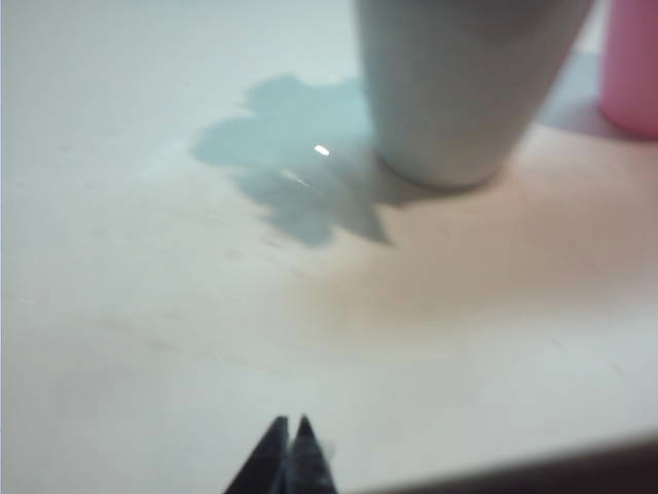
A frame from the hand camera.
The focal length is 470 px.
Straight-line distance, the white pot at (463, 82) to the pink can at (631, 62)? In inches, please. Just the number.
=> 6.5
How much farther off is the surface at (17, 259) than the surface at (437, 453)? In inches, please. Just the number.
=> 2.5
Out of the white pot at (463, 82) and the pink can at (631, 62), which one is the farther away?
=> pink can
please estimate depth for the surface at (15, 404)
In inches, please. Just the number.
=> 7.8
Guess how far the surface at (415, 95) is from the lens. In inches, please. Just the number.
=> 9.4
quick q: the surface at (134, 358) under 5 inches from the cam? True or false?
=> False
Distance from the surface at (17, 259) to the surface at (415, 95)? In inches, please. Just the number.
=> 8.9
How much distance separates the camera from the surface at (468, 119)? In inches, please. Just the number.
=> 9.6
